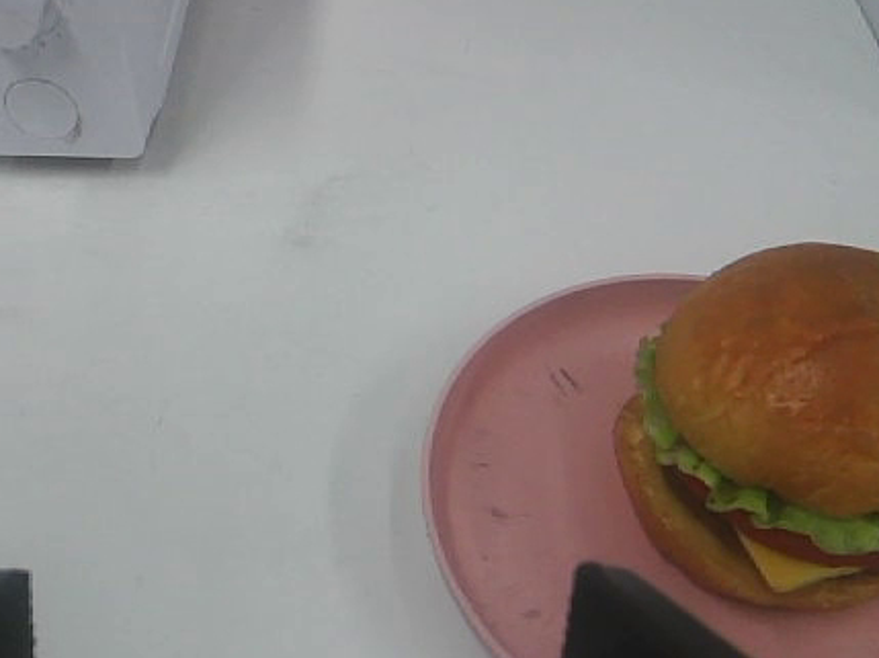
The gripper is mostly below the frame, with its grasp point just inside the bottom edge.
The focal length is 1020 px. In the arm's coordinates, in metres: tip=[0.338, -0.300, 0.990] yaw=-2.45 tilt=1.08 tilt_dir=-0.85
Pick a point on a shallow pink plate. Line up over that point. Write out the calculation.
Shallow pink plate: at (519, 478)
Going straight down, the gripper lands: below the picture
Error right in the picture ≈ 0.080 m
Error up in the picture ≈ 0.170 m
Picture right, in the arm's axes = (cos(yaw), sin(yaw)) = (cos(-2.45), sin(-2.45)) = (-0.770, -0.638)
Picture up, in the arm's axes = (-sin(yaw), cos(yaw)) = (0.638, -0.770)
Move = error right × picture right + error up × picture up = 0.080 × (-0.770, -0.638) + 0.170 × (0.638, -0.770) = (0.047, -0.182) m
Target = tip + move = (0.338, -0.300) + (0.047, -0.182) = (0.385, -0.482) m
Distance to move = √(0.047² + (-0.182)²) = 0.188 m
Lined up before moving (within 0.02 m)? 0.188 ≥ 0.02, so no
